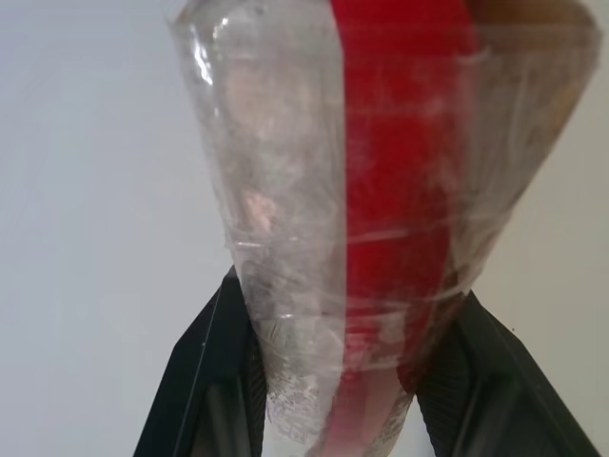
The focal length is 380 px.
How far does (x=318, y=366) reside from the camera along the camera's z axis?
65mm

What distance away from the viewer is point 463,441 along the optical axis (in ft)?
0.223

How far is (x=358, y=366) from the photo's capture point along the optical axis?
0.209 ft

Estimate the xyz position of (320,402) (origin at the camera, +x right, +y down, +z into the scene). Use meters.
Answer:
(0.003, 0.033, 0.070)

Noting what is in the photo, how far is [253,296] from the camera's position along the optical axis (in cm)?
6.8

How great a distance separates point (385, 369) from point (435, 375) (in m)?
0.012

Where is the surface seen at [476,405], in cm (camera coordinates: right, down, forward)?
(3.0, 3.1, 6.5)

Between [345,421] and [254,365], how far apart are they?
2.6cm

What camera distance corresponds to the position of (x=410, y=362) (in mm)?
65

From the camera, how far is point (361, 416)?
0.077 m

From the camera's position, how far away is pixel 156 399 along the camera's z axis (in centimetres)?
6.4

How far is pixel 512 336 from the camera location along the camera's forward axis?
69mm

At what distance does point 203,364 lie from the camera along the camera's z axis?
61 mm

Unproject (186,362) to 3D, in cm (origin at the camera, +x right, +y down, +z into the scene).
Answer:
(-2.1, 2.3, 6.4)
